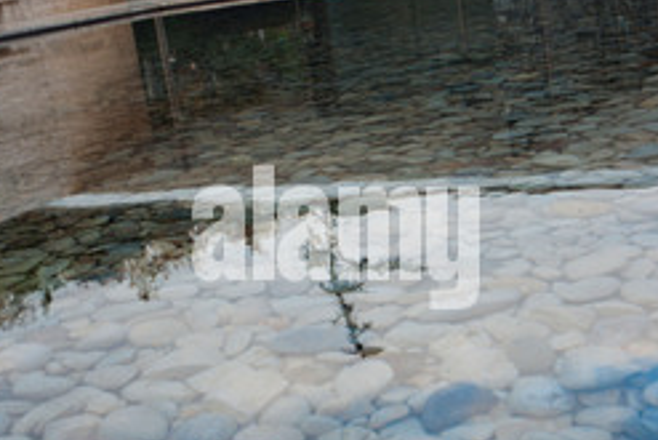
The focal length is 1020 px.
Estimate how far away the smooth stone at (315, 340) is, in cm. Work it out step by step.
Edge pixels: (270, 345), (348, 339)
Physical size ≈ 15.8 cm
Size in the image = sqrt((348 - 270)^2 + (345 - 339)^2) = 78 px
Depth = focal length * physical size / size in the image = 1020 * 15.8 / 78 = 206.6 cm
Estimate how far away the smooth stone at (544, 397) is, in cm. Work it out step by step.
Edge pixels: (508, 402), (572, 398)
Physical size ≈ 10.5 cm
Size in the image = sqrt((572 - 508)^2 + (402 - 398)^2) = 64 px
Depth = focal length * physical size / size in the image = 1020 * 10.5 / 64 = 167.3 cm
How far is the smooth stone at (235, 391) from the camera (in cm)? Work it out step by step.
Edge pixels: (194, 380), (283, 392)
Physical size ≈ 16.6 cm
Size in the image = sqrt((283 - 194)^2 + (392 - 380)^2) = 90 px
Depth = focal length * physical size / size in the image = 1020 * 16.6 / 90 = 188.1 cm
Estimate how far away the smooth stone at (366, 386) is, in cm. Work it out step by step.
Edge pixels: (331, 403), (392, 372)
Physical size ≈ 12.4 cm
Size in the image = sqrt((392 - 331)^2 + (403 - 372)^2) = 68 px
Depth = focal length * physical size / size in the image = 1020 * 12.4 / 68 = 186.0 cm
